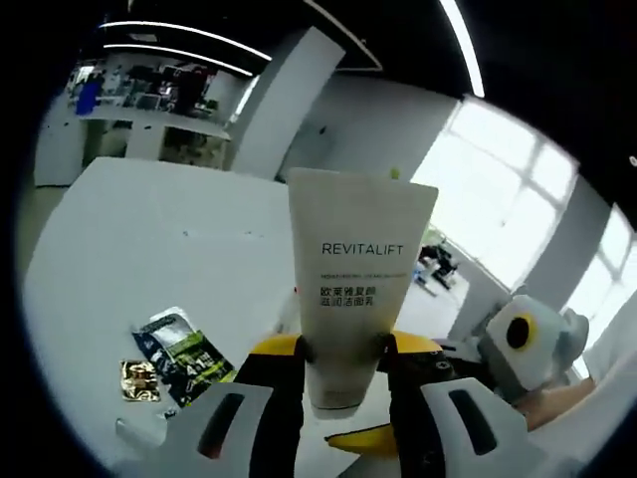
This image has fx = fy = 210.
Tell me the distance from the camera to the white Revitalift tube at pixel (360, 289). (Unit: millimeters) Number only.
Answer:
84
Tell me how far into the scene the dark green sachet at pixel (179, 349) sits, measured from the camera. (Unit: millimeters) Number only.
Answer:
219
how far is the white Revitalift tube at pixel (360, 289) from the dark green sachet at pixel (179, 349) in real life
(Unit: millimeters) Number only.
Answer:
315
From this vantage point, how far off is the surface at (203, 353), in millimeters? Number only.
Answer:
242
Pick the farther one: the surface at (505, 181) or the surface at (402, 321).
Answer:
surface at (505, 181)
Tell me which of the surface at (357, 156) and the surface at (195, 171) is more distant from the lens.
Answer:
surface at (357, 156)
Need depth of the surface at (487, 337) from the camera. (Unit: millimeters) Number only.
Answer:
132
